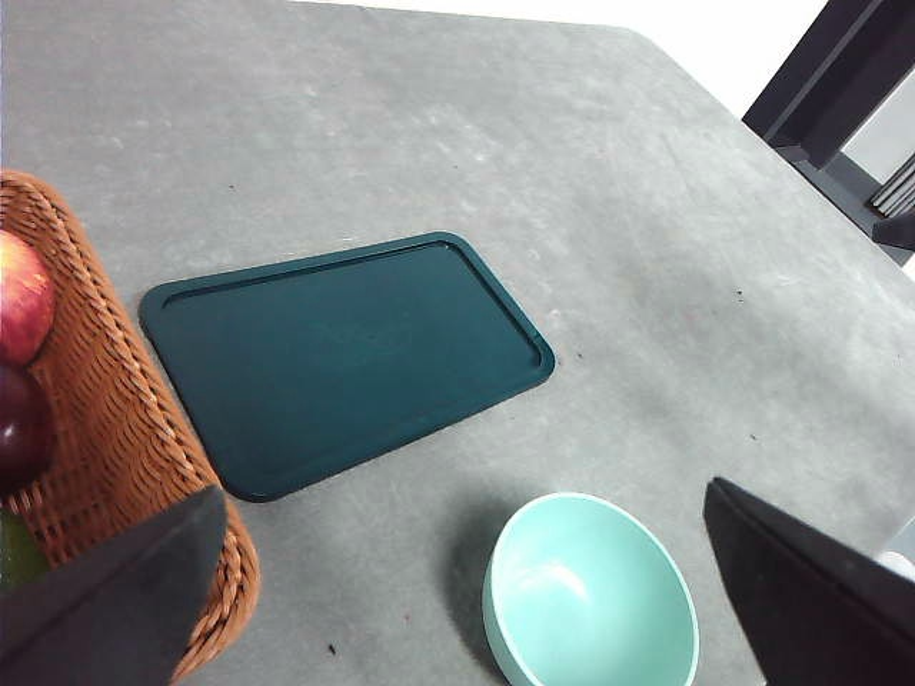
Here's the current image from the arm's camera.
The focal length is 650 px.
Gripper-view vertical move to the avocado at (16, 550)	down
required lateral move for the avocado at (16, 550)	left
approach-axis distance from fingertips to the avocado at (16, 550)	11.1 cm
